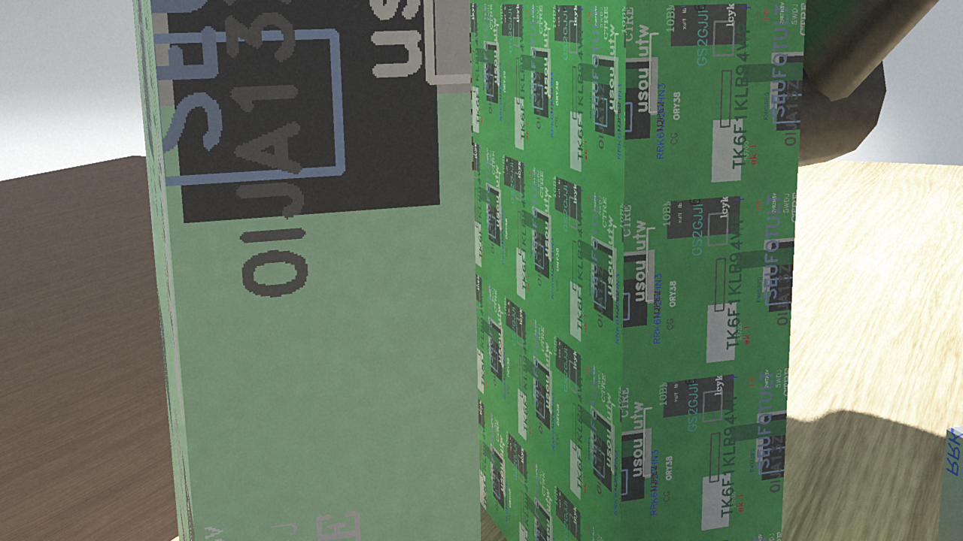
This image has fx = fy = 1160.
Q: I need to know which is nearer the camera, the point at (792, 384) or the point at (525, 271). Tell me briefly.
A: The point at (525, 271), it seems.
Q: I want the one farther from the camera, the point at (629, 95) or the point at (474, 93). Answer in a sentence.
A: The point at (474, 93) is more distant.
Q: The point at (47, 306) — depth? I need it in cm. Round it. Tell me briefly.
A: 334 cm.
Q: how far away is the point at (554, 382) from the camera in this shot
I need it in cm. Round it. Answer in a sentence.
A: The point at (554, 382) sits about 38 cm away.
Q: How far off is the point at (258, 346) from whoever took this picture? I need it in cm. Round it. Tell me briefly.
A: Looks like 20 cm.
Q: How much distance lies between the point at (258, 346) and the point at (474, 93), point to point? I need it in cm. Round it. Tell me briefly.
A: ~26 cm
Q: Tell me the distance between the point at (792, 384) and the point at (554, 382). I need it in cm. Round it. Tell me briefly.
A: Approximately 28 cm.
